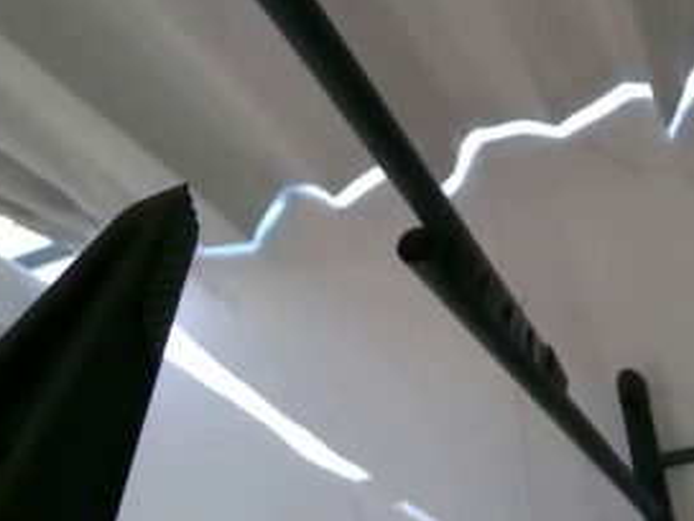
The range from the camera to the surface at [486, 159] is 1418 millimeters.
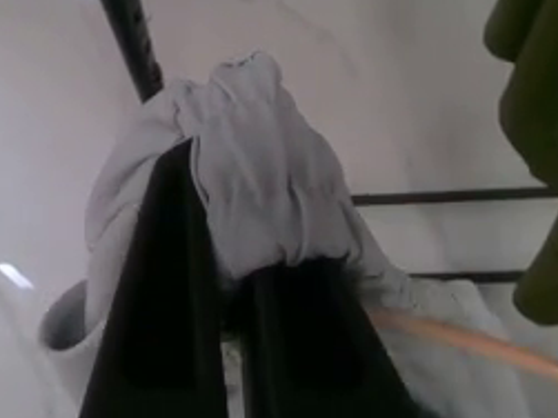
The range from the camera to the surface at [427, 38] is 1418 millimeters.
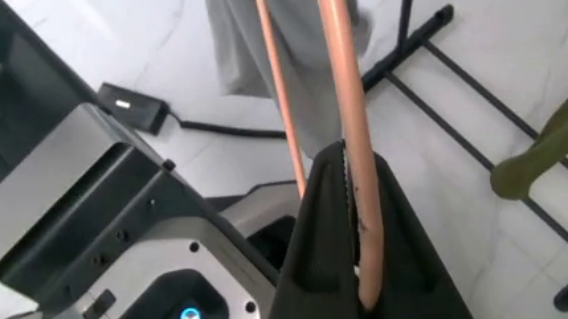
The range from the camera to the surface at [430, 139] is 1108 millimeters.
